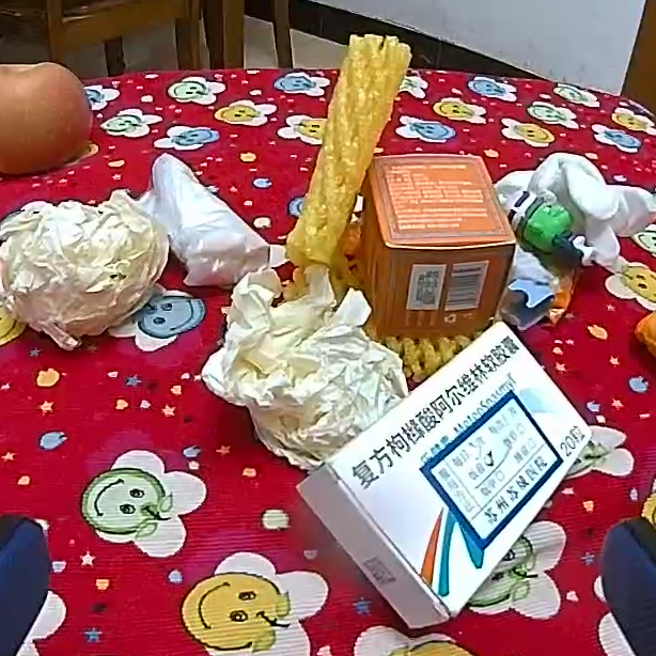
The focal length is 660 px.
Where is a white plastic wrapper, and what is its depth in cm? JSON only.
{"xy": [205, 224], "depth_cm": 25.9}
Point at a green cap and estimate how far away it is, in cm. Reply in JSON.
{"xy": [563, 214], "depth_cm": 26.1}
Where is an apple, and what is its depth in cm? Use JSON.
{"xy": [26, 118], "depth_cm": 31.6}
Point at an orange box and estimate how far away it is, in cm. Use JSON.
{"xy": [435, 246], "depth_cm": 20.4}
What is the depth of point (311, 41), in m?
2.126
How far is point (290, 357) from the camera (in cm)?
19.5
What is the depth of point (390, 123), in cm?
40.0
